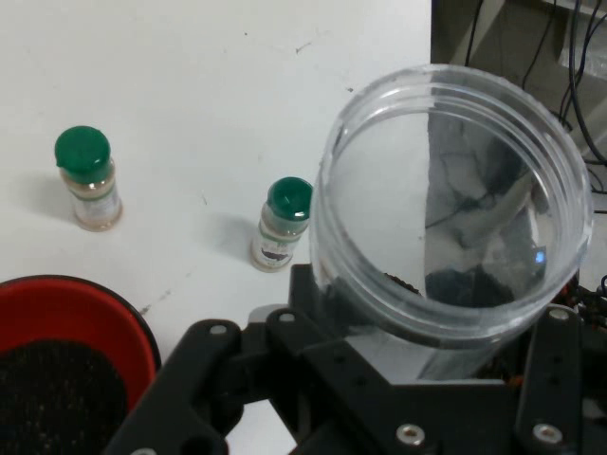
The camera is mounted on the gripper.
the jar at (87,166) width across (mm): 34
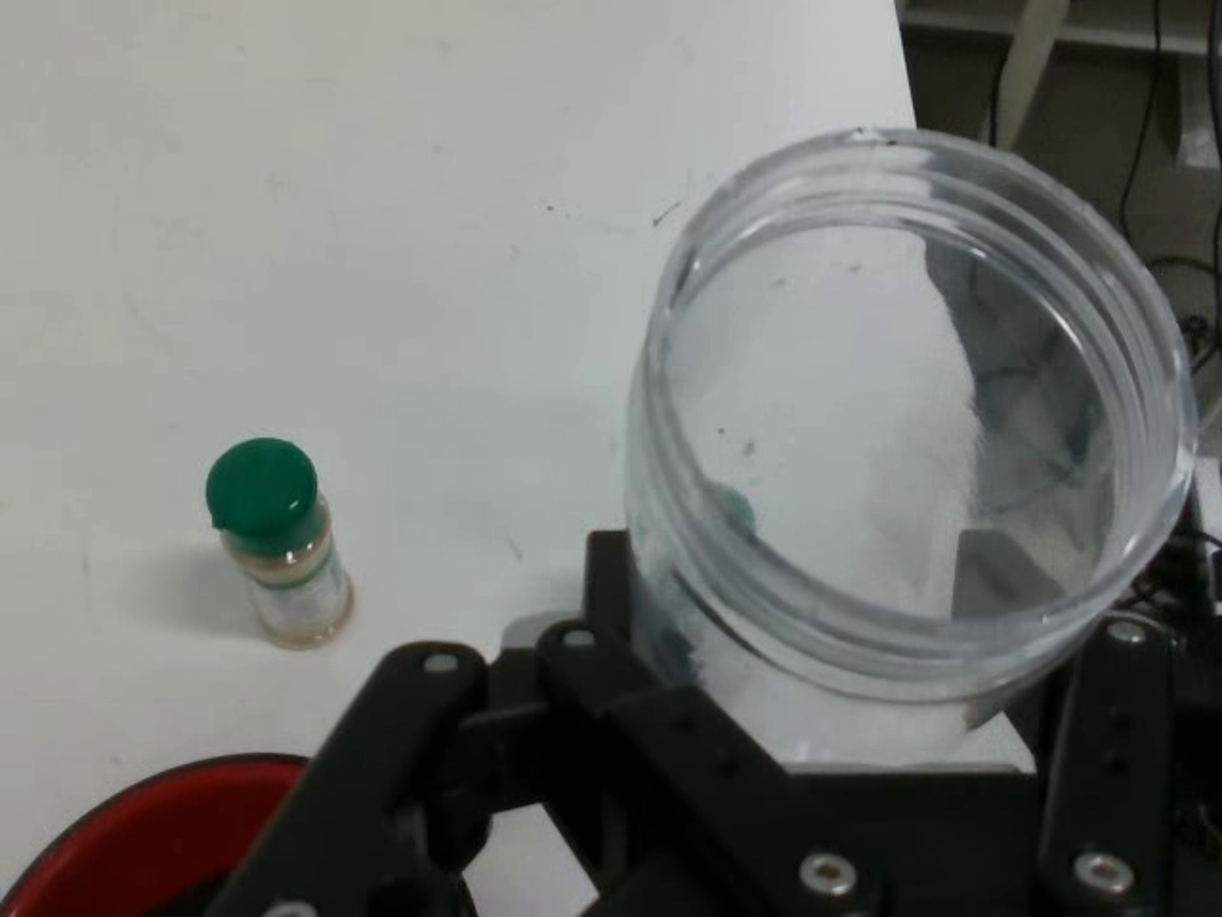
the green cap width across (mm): 34
